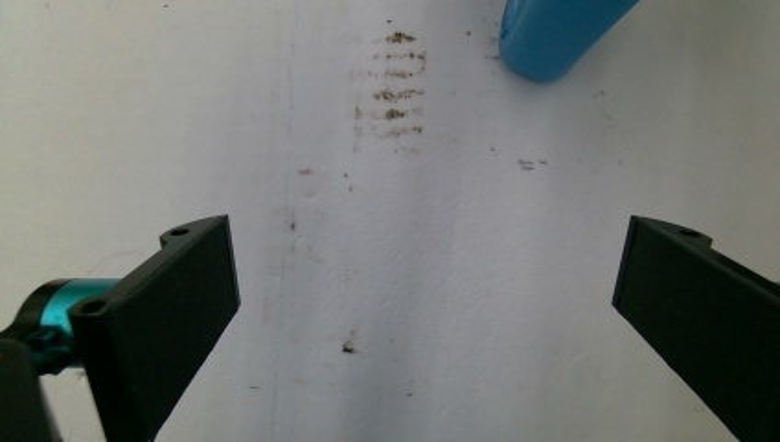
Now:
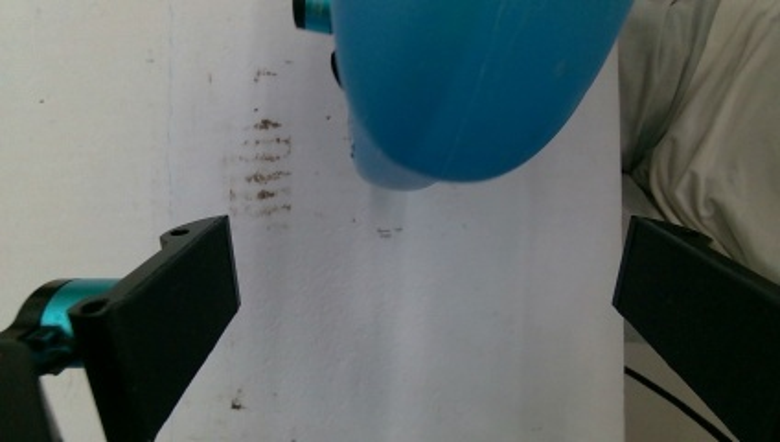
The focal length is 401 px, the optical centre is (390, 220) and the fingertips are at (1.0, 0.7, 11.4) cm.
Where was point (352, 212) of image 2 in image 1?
[491, 139]
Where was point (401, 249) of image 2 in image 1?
[545, 184]
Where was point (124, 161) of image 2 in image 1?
[244, 71]
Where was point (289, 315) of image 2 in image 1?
[413, 251]
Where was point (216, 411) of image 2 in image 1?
[325, 353]
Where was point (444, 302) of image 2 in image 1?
[592, 249]
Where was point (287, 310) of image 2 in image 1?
[411, 245]
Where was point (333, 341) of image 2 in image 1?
[461, 284]
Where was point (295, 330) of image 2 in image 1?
[418, 268]
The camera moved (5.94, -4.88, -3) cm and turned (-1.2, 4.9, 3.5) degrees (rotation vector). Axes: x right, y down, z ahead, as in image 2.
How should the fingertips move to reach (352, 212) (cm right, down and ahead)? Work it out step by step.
In image 1: (491, 139)
Lens distortion: small
Without the rotation = (491, 139) rotated by (1.2, -4.9, -3.5) degrees = (450, 127)
Shift in x = 450 - 352 = 98 px
Pixels from centre = 450 - 390 = 60 px
Depth = (focal length · move right - pixels from centre · move ahead) / shift = (401 · 5.94 - 60 · (-3)) / 98 = (2381.94 - (-180)) / 98 = 2561.94 / 98 = 26.1 cm
Right of the camera = (x - centre x) · depth / focal length = (352 - 390) · 26.1 / 401 = -2.5 cm
Down from the camera = (y - centre y) · depth / focal length = (212 - 220) · 26.1 / 401 = -0.5 cm
From the fingertips = (right, down, depth) - fingertips = (-2.5, -0.5, 26.1) - (1.0, 0.7, 11.4) = (-3.5, -1.2, 14.7) cm
Would the fingertips close on that exact spot? no
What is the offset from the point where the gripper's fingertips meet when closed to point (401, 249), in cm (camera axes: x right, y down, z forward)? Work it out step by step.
In image 1: (545, 184)
Lens distortion: small
Without the rotation = (545, 184) rotated by (1.2, -4.9, -3.5) degrees = (504, 169)
Shift in x = 504 - 401 = 103 px
Pixels from centre = 504 - 390 = 114 px
Depth = (focal length · move right - pixels from centre · move ahead) / shift = (401 · 5.94 - 114 · (-3)) / 103 = (2381.94 - (-342)) / 103 = 2723.94 / 103 = 26.4 cm
Right of the camera = (x - centre x) · depth / focal length = (401 - 390) · 26.4 / 401 = 0.7 cm
Down from the camera = (y - centre y) · depth / focal length = (249 - 220) · 26.4 / 401 = 1.9 cm
From the fingertips = (right, down, depth) - fingertips = (0.7, 1.9, 26.4) - (1.0, 0.7, 11.4) = (-0.3, 1.2, 15.0) cm
Would the fingertips close on that exact spot? no
